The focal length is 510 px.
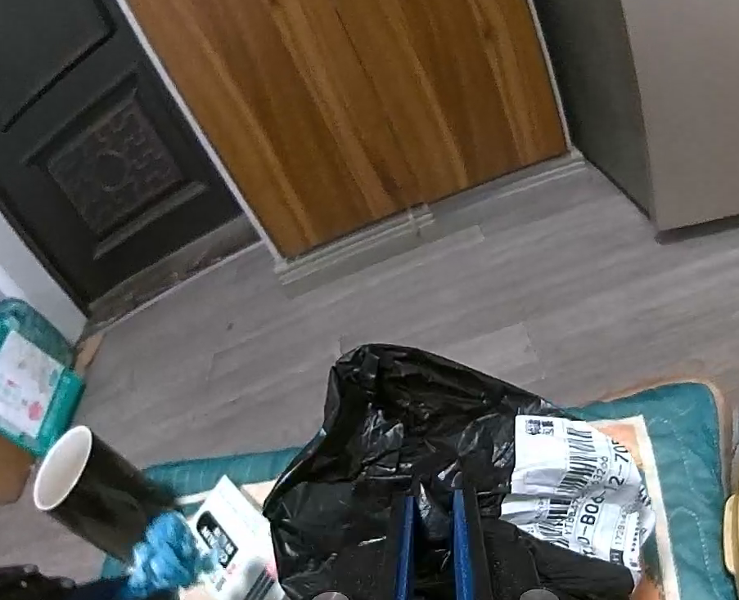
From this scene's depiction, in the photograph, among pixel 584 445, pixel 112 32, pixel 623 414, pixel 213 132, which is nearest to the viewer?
pixel 584 445

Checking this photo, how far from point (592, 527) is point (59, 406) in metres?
1.36

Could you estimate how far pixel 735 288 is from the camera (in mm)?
583

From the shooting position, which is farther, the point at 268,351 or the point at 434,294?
the point at 268,351

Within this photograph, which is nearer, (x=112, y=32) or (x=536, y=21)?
(x=536, y=21)

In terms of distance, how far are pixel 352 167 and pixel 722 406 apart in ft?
2.40

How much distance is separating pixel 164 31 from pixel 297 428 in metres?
0.69

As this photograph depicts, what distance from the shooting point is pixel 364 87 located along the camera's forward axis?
78.8 cm

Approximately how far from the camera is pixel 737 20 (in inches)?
18.46

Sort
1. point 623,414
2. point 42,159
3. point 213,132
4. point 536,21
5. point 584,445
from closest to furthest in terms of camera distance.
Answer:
point 584,445 < point 623,414 < point 536,21 < point 213,132 < point 42,159

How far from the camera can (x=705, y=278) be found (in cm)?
62.0

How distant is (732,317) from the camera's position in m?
0.55

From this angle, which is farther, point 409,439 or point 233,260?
point 233,260

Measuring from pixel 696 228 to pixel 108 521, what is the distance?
2.887ft

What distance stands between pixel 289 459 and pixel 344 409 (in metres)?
0.26

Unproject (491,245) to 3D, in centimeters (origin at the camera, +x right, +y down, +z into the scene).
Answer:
(21.5, -10.1, 88.4)

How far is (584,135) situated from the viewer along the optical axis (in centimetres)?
85.8

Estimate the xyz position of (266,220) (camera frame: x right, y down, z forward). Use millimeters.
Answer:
(-196, -154, 938)

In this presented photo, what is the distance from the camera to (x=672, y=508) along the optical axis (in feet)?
0.72

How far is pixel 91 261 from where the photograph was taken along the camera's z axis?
1.54 metres

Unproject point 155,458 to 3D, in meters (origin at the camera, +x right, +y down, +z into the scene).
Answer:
(-0.415, 0.284, 0.867)

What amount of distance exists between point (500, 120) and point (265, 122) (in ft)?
1.31

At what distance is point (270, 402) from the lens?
2.725 feet
